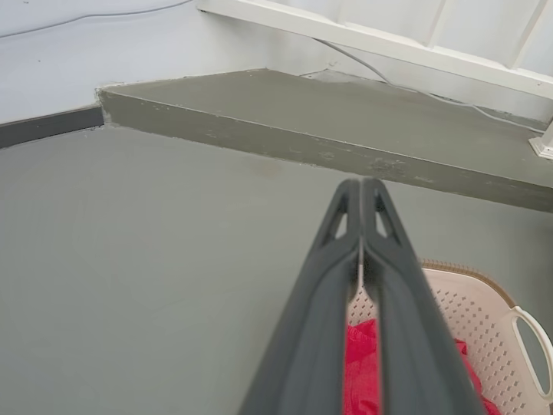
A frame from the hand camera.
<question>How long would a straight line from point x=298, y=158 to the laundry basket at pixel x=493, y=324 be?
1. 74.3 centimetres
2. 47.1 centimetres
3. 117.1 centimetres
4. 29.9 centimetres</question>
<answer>2. 47.1 centimetres</answer>
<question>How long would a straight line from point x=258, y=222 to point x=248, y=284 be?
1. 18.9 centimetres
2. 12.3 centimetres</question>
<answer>2. 12.3 centimetres</answer>
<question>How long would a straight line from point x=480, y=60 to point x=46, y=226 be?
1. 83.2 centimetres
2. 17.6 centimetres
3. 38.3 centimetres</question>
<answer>1. 83.2 centimetres</answer>
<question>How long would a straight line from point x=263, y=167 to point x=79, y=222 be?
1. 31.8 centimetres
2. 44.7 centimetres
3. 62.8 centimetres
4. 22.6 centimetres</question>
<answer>1. 31.8 centimetres</answer>
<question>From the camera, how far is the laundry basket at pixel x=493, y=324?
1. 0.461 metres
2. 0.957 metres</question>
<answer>1. 0.461 metres</answer>
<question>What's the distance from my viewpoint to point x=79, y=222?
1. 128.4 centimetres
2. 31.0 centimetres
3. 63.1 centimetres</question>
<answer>3. 63.1 centimetres</answer>
